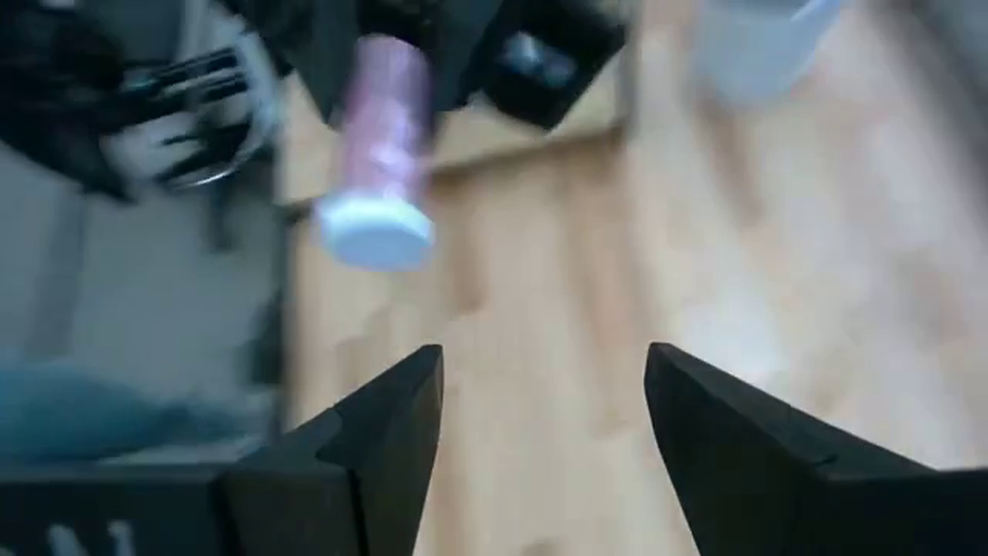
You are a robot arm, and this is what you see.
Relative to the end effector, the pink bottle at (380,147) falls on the left.
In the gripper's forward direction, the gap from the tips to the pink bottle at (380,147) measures 4 centimeters.
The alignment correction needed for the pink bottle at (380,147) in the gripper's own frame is 4 centimeters left and 4 centimeters up.
